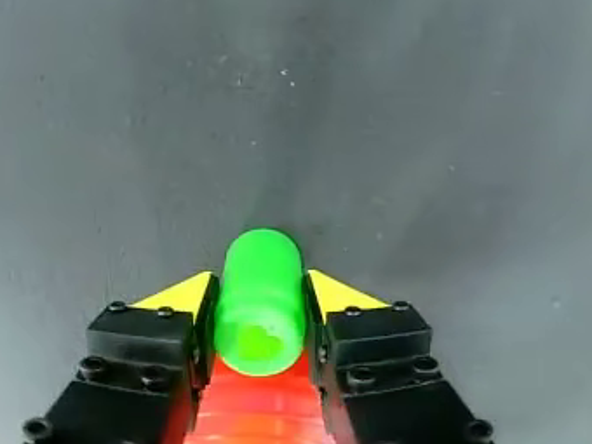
Input: Where along the depth axis is the green cylinder at (260, 321), counting from the camera? (Unit: cm)
Output: roughly 9.3 cm
Input: Is the spot at (502, 321) set back farther from the camera than the spot at (192, 16)?
Output: yes
Input: What's the straight distance from the spot at (178, 192) over to the green cylinder at (260, 321)? (Unit: cm)
Output: roughly 6.6 cm
Input: From this vantage point, how far off is the spot at (178, 192)? (Unit: cm)
Output: roughly 13.5 cm
Input: Give the 3D distance separating the spot at (157, 190) and the spot at (502, 321). (Unit: cm)
Output: roughly 16.5 cm
Input: Could you work out the distance between the spot at (328, 46) and the spot at (192, 16)? (Unit: cm)
Output: roughly 5.3 cm
Input: For this image, determine the depth of the spot at (157, 190). (Unit: cm)
Output: roughly 13.5 cm
Input: how about the spot at (505, 115), is it farther than 20 cm from the camera
Output: no
